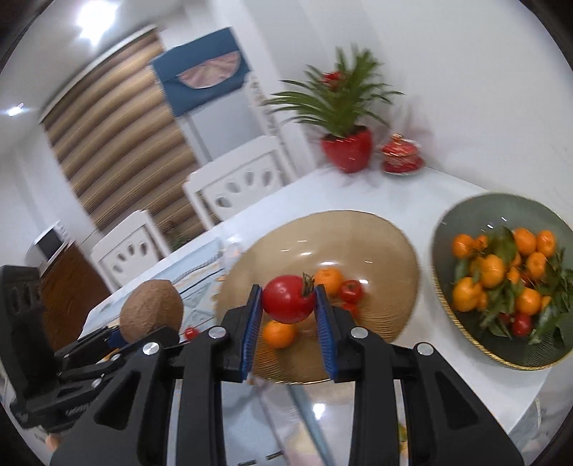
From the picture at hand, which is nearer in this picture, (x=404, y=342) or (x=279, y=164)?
(x=404, y=342)

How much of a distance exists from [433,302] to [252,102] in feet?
2.930

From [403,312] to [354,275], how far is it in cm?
11.7

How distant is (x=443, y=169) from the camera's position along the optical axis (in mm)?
433

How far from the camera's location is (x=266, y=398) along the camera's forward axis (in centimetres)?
20.7

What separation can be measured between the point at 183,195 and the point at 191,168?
24.3cm

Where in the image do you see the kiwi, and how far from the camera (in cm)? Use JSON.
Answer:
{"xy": [150, 310], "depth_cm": 12.1}

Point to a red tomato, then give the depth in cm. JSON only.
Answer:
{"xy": [288, 299], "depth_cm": 10.3}

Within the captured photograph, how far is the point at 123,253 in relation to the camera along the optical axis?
70.9 centimetres

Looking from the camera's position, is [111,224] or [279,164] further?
[111,224]

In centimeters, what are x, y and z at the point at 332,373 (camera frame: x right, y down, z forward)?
(1.6, 4.8, 6.5)

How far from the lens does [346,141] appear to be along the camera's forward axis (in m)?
0.521

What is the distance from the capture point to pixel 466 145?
1.080ft

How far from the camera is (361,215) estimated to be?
0.319 meters

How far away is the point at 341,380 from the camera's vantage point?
0.064 meters

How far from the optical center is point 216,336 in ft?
0.240

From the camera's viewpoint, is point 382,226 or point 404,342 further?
point 382,226

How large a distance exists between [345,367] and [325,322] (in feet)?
0.084

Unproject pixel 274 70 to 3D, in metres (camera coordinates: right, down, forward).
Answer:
(-0.037, -0.506, 0.534)
